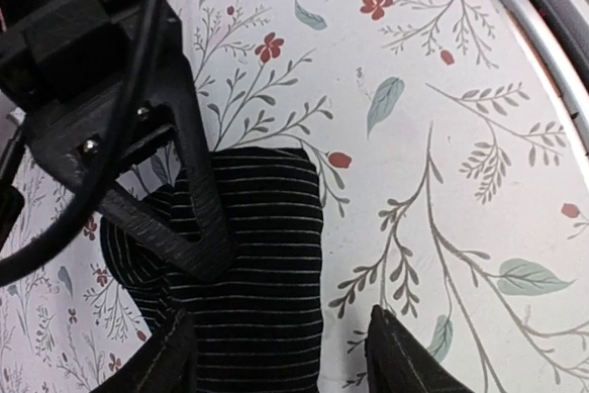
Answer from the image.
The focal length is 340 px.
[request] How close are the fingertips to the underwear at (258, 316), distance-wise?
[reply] Approximately 2.4 centimetres
